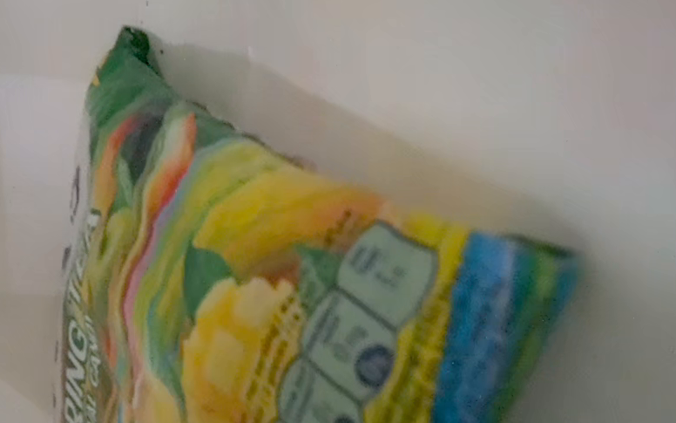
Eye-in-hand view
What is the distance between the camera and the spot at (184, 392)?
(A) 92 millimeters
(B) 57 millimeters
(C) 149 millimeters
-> (A) 92 millimeters
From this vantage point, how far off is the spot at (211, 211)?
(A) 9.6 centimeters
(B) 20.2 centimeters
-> (A) 9.6 centimeters
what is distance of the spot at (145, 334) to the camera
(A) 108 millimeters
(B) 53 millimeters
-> (A) 108 millimeters
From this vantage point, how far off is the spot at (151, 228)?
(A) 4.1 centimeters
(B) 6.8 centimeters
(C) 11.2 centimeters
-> (C) 11.2 centimeters
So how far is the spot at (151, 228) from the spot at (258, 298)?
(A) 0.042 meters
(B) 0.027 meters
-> (A) 0.042 meters
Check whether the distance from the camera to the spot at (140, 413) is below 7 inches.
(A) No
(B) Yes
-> (B) Yes
